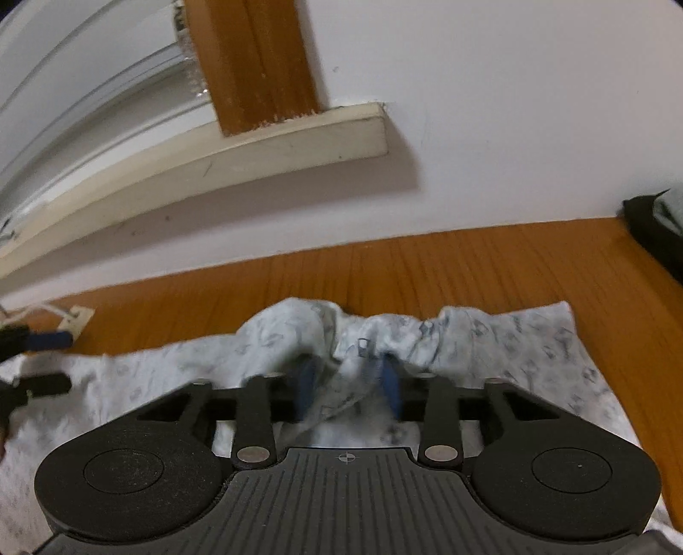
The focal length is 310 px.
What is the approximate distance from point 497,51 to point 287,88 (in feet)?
0.475

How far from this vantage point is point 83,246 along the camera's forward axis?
0.264 m

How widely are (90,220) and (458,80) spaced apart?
11.89 inches

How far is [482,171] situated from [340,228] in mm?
123

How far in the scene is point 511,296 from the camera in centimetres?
19.7

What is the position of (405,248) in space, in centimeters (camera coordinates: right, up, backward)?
(4.6, 2.9, -25.2)

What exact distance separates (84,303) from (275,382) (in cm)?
34.9

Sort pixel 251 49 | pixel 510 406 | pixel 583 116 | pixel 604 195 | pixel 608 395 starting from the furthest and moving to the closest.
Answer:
pixel 604 195
pixel 583 116
pixel 251 49
pixel 608 395
pixel 510 406

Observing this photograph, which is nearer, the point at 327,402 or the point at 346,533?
the point at 346,533

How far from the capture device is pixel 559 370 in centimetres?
14.2

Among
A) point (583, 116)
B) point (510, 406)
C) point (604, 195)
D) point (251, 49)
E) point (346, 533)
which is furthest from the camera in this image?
point (604, 195)

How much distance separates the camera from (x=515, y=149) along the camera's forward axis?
0.675 feet

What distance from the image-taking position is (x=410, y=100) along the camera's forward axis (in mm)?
188

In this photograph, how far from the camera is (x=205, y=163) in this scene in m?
0.180

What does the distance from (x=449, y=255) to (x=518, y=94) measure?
13.7 cm

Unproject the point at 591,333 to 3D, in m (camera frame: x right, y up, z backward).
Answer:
(0.156, -0.032, -0.160)

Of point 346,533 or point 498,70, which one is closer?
point 346,533

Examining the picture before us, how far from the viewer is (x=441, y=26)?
150mm

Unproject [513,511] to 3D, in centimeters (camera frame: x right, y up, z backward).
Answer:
(2.7, -3.7, -3.7)

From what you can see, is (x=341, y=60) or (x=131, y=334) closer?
(x=341, y=60)

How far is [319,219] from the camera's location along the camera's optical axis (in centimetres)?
25.2

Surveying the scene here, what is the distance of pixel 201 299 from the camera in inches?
9.87

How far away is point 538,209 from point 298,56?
0.737ft
